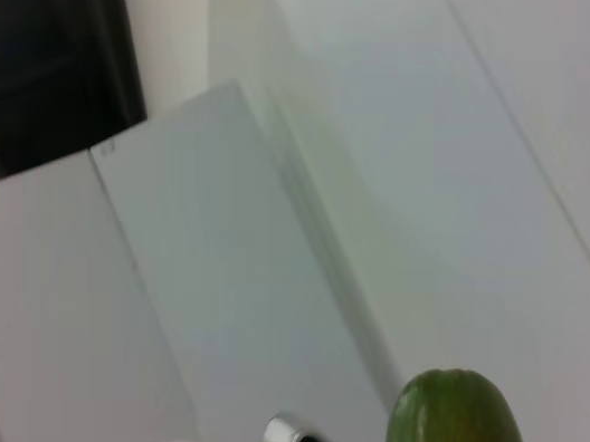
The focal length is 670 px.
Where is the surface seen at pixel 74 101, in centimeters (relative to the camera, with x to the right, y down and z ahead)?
(-137.1, -74.5, 426.4)

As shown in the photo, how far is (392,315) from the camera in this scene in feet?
3.498

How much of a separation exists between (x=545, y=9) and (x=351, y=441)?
95.9 cm

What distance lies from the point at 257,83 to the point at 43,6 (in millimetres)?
2686

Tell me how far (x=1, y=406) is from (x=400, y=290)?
2.886ft

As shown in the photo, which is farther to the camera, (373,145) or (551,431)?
(373,145)

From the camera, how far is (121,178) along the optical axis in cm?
147.7

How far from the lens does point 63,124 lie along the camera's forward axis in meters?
4.270

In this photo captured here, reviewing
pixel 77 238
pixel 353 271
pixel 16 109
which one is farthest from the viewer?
pixel 16 109

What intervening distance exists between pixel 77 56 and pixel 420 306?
11.627 ft

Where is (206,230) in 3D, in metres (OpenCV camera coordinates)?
(-0.186, 0.020, 1.416)

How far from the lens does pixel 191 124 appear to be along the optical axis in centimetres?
148.0

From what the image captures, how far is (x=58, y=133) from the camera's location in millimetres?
4269

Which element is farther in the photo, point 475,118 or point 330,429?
point 330,429

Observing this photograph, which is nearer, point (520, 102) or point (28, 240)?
point (520, 102)

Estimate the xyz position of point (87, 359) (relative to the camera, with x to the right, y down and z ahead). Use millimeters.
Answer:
(-424, 285, 1388)

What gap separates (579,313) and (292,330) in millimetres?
787

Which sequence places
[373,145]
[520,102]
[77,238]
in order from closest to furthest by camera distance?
[520,102]
[373,145]
[77,238]

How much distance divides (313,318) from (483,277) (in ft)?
2.046

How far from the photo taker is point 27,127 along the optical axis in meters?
4.285

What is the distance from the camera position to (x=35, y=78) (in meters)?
4.062

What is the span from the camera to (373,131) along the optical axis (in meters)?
0.893

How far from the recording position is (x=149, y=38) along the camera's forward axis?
2.498 m
